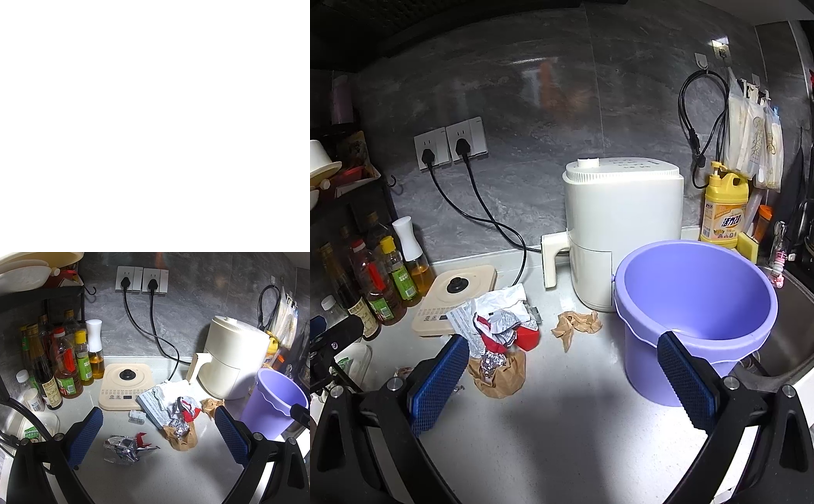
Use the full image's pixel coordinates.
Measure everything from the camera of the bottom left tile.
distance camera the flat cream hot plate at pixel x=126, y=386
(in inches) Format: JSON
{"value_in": 17.1}
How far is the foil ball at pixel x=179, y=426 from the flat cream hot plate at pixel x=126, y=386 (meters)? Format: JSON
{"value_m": 0.207}
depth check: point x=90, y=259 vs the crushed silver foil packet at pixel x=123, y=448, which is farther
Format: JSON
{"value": "point x=90, y=259"}
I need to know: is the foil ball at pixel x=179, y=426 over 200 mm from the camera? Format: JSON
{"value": true}
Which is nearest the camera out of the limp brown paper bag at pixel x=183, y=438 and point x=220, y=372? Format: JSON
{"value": "limp brown paper bag at pixel x=183, y=438"}
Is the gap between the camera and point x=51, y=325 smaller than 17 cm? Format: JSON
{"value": false}
